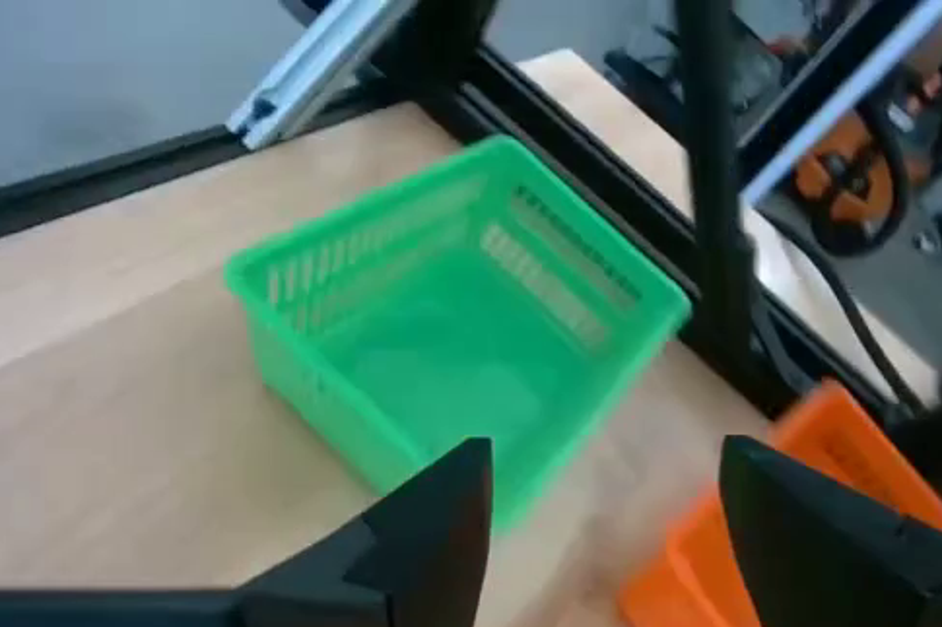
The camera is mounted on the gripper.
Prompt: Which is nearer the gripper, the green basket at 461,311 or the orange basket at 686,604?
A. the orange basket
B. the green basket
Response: A

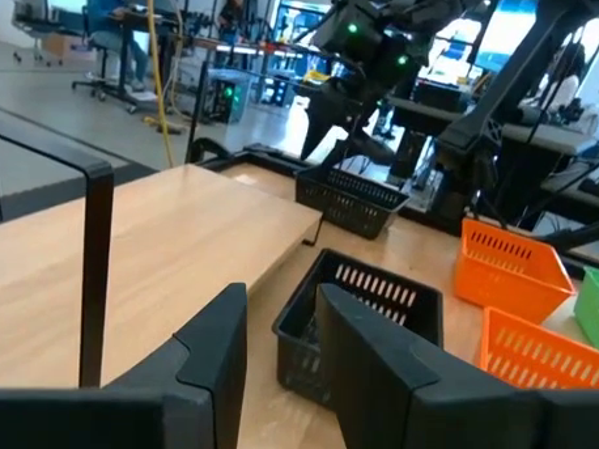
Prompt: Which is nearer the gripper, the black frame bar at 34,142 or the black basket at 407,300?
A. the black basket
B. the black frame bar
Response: B

